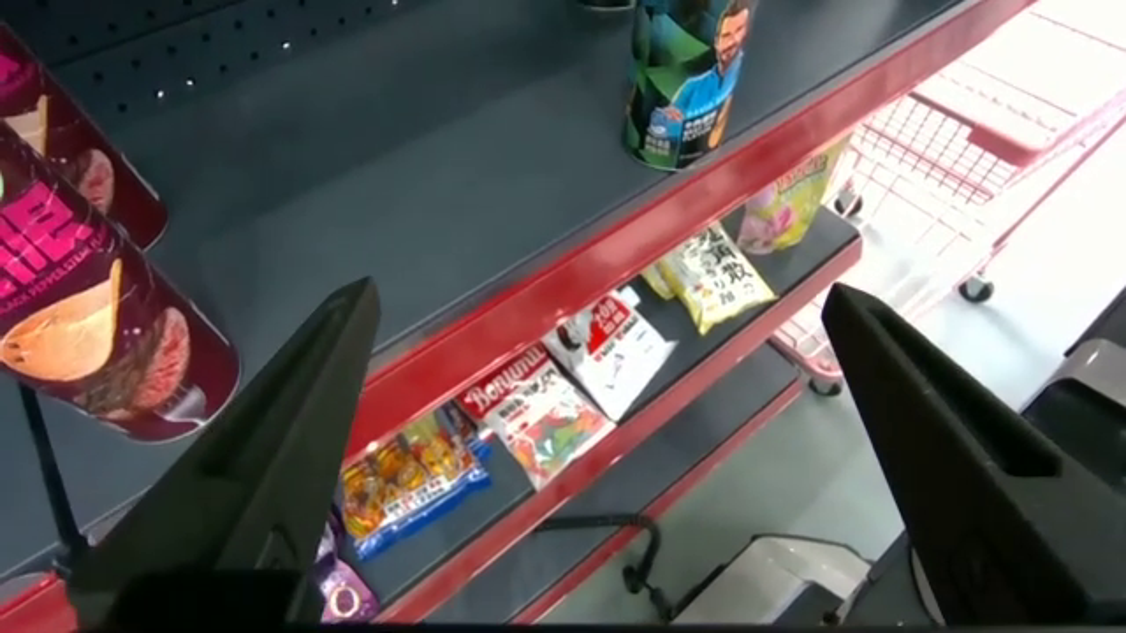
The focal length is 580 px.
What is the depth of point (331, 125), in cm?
41.9
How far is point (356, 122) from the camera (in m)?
0.420
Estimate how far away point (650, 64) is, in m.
0.333
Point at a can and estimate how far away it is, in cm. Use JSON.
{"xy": [690, 32], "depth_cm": 30.8}
